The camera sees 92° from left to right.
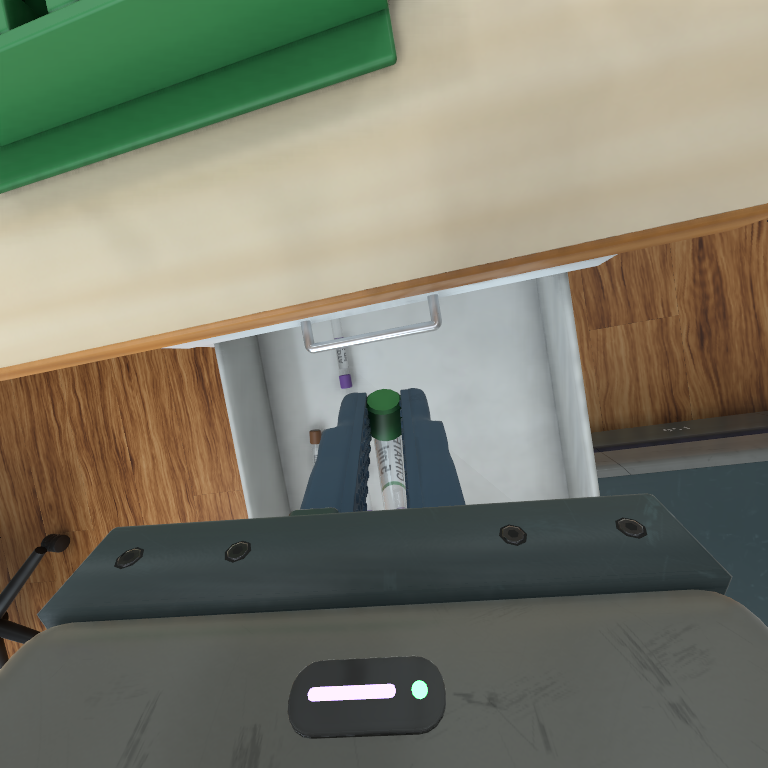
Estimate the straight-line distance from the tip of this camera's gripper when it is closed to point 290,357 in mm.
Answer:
375

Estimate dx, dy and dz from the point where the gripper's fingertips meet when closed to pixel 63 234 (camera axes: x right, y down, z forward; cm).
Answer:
(-16.0, -8.6, 2.1)

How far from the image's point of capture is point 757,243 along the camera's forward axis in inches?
30.08

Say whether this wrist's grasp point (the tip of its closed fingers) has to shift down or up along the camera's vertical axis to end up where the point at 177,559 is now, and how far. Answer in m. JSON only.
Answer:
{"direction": "down", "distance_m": 0.021}

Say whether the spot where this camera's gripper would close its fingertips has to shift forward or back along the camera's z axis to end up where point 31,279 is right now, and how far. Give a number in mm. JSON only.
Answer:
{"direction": "forward", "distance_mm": 26}

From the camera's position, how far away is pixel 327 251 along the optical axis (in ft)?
0.530

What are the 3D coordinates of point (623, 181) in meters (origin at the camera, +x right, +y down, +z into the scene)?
(0.090, -0.076, 0.139)

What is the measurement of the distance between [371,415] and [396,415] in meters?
0.010

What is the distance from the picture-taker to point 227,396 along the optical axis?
1.426ft

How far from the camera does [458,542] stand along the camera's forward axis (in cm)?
6.6

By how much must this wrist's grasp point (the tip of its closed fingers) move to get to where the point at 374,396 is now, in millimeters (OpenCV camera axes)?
(-5, -6, -8)

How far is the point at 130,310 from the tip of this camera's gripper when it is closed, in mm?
134

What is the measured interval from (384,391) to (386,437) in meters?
0.019

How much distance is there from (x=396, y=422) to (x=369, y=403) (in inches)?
0.54

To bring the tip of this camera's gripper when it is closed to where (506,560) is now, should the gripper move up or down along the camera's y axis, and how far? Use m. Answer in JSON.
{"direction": "down", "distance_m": 0.018}

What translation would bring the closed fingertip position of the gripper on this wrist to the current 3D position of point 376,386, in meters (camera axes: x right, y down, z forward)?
(-0.011, -0.008, 0.331)

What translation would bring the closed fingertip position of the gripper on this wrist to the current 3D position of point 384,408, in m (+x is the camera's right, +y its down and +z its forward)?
(0.000, -0.002, -0.014)

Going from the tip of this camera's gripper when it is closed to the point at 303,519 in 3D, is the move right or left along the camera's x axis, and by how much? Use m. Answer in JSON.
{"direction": "left", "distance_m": 0.017}

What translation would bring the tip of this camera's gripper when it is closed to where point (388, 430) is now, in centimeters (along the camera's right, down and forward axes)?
(0.1, 0.8, -0.9)

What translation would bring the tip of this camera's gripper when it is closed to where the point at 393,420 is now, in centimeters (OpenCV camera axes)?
(0.3, 0.3, -1.2)
